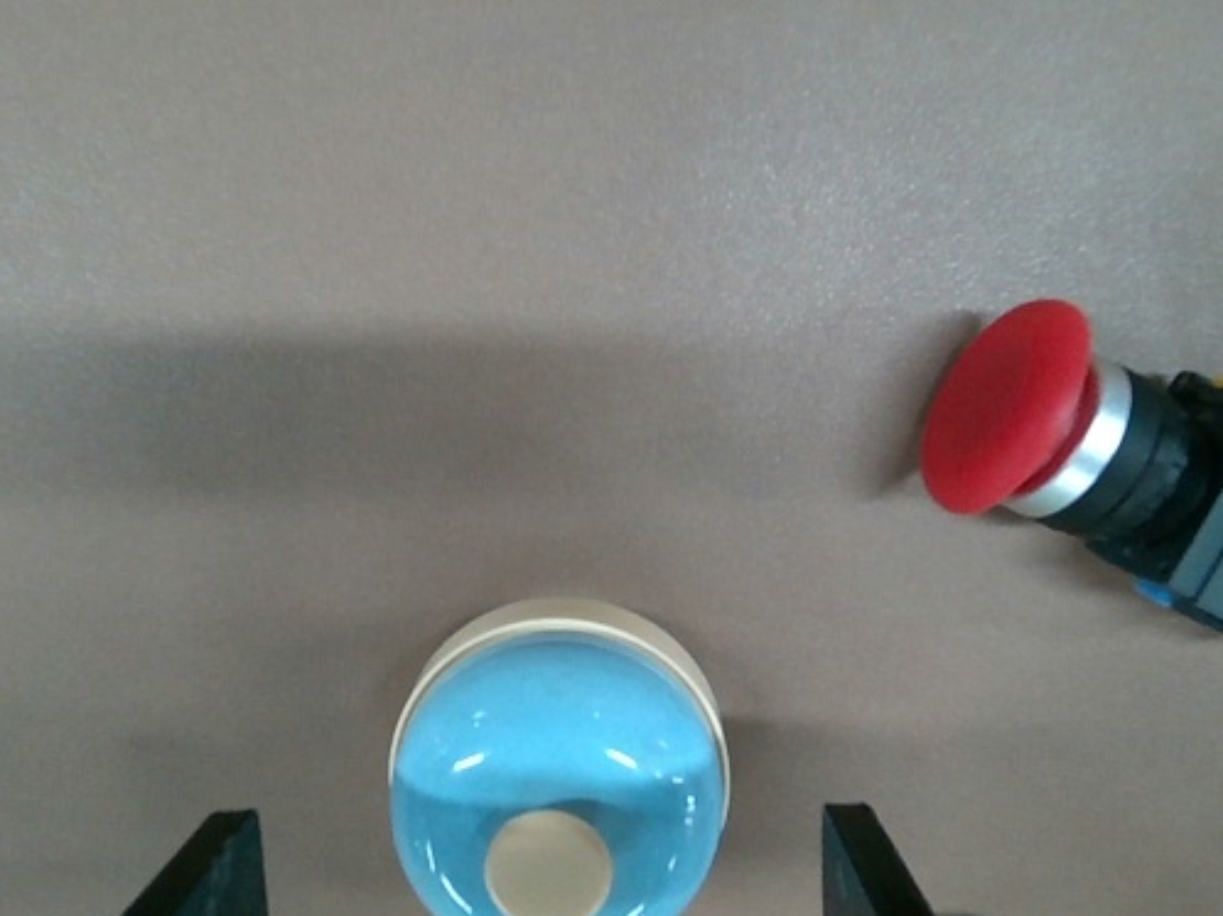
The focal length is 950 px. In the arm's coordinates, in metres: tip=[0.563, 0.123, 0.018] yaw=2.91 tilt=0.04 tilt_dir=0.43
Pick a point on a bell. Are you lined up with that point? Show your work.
Bell: pixel (558, 814)
Spot straight below the gripper: (542, 823)
Error right in the picture ~ 0.004 m
Error up in the picture ~ 0.009 m
Picture right, in the arm's axes = (cos(yaw), sin(yaw)) = (cos(2.91), sin(2.91)) = (-0.973, 0.230)
Picture up, in the arm's axes = (-sin(yaw), cos(yaw)) = (-0.230, -0.973)
Move = error right * picture right + error up * picture up = 0.004 * (-0.973, 0.230) + 0.009 * (-0.230, -0.973) = (-0.006, -0.008) m
Target = tip + move = (0.563, 0.123) + (-0.006, -0.008) = (0.557, 0.115) m
Distance to move = sqrt((-0.006)**2 + (-0.008)**2) = 0.010 m
Lined up (within 0.02 m)? 0.010 < 0.02, so yes
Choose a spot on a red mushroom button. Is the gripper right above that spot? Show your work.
Red mushroom button: pixel (1044, 413)
Spot straight below the gripper: (542, 823)
Error right in the picture ~ 0.080 m
Error up in the picture ~ 0.070 m
Picture right, in the arm's axes = (cos(yaw), sin(yaw)) = (cos(2.91), sin(2.91)) = (-0.973, 0.230)
Picture up, in the arm's axes = (-sin(yaw), cos(yaw)) = (-0.230, -0.973)
Move = error right * picture right + error up * picture up = 0.080 * (-0.973, 0.230) + 0.070 * (-0.230, -0.973) = (-0.094, -0.050) m
Target = tip + move = (0.563, 0.123) + (-0.094, -0.050) = (0.469, 0.073) m
Distance to move = sqrt((-0.094)**2 + (-0.050)**2) = 0.106 m
Lined up (within 0.02 m)? 0.106 >= 0.02, so no
